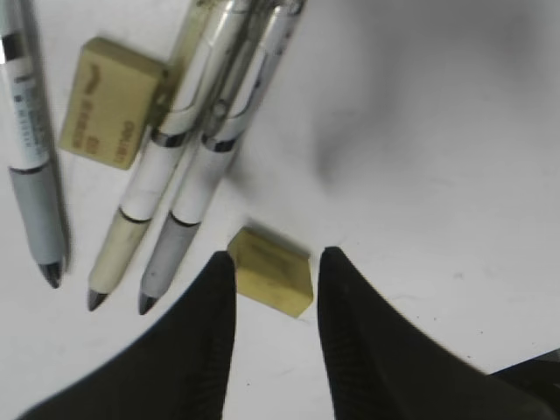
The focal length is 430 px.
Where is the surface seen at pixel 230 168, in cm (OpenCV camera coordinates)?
(-1.8, -0.9, 14.6)

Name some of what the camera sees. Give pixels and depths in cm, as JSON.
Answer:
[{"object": "tan eraser", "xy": [272, 279], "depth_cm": 14.9}, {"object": "pens", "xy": [156, 178], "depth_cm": 13.8}]

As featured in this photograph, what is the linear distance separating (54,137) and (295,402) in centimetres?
17.6

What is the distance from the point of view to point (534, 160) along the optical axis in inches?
5.91

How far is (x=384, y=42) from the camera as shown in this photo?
0.409 feet

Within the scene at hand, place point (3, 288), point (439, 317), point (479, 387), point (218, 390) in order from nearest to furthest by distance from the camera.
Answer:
1. point (479, 387)
2. point (218, 390)
3. point (3, 288)
4. point (439, 317)

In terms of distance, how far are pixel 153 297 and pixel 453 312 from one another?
5.14 inches

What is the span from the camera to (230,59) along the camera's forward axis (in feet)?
0.389

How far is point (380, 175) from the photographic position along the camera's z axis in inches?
5.91

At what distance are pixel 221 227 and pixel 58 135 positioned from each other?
0.202 ft

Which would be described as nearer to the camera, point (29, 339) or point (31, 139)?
point (31, 139)

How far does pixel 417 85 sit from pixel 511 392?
0.095 metres

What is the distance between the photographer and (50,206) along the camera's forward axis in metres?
0.143

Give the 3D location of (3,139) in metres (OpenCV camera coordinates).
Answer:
(-0.083, -0.016, 0.128)

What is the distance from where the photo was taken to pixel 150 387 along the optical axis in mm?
62

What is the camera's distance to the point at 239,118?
0.418ft

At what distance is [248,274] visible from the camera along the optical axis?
0.146 m

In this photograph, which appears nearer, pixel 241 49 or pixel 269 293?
pixel 241 49
